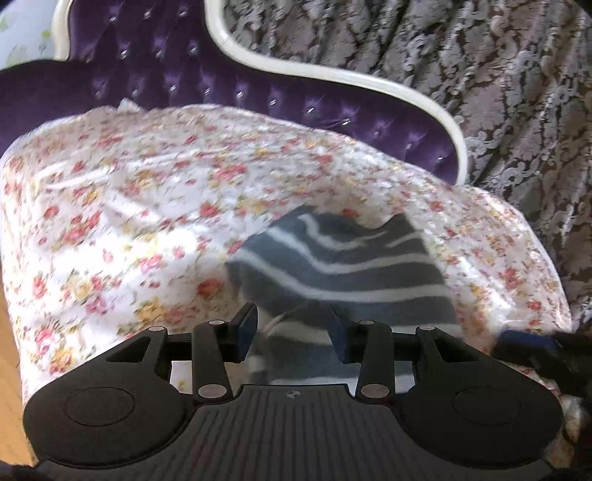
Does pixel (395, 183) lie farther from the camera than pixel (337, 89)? no
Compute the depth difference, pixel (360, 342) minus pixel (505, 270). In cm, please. -28.0cm
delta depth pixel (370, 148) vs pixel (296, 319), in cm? 46.6cm
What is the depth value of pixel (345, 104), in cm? 62.0cm
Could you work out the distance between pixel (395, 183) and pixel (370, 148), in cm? 17.9cm
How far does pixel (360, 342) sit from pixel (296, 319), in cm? 8.8cm
